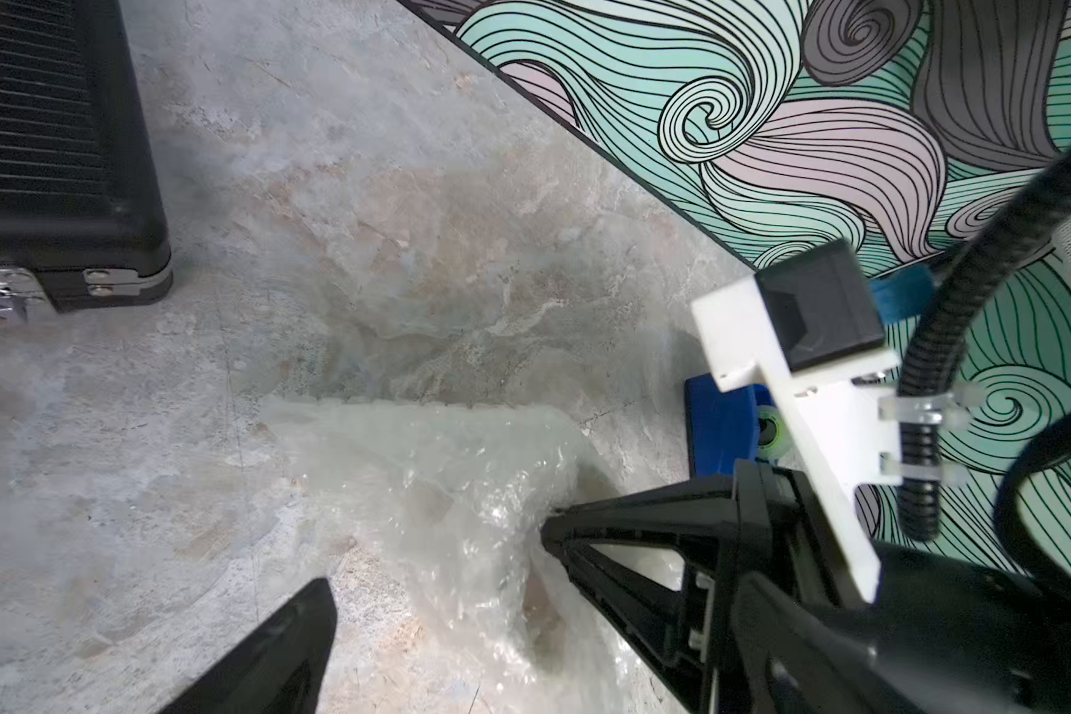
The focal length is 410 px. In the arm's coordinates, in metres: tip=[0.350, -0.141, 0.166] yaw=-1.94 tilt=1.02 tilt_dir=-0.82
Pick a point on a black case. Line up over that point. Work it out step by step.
Black case: at (61, 216)
Spot straight below the gripper: (357, 562)
Offset right in the picture ~ -0.130 m
Offset up in the picture ~ 0.105 m
Picture right, in the arm's axes = (cos(yaw), sin(yaw)) = (cos(-1.94), sin(-1.94)) = (-0.361, -0.933)
Picture up, in the arm's axes = (-sin(yaw), cos(yaw)) = (0.933, -0.361)
Move = offset right * picture right + offset up * picture up = -0.130 * (-0.361, -0.933) + 0.105 * (0.933, -0.361) = (0.145, 0.083) m
Target = tip + move = (0.350, -0.141) + (0.145, 0.083) = (0.495, -0.058) m
Distance to move = sqrt(0.145**2 + 0.083**2) = 0.167 m
Lined up already (within 0.02 m)? 0.167 >= 0.02, so no
